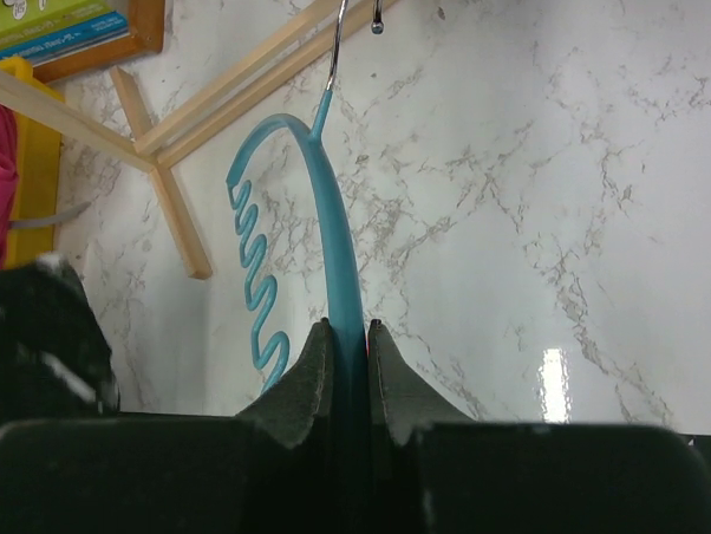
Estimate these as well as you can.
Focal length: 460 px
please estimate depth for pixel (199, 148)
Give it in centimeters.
Pixel (199, 148) sits about 48.3 centimeters away.
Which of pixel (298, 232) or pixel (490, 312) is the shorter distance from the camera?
It looks like pixel (490, 312) is nearer.
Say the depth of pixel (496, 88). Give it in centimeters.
38.8 centimeters.
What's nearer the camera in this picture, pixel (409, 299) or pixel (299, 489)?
Pixel (299, 489) is closest.
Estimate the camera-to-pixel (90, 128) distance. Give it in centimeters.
The depth is 39.7 centimeters.
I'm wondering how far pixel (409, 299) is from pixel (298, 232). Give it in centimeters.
Looks like 12.2 centimeters.
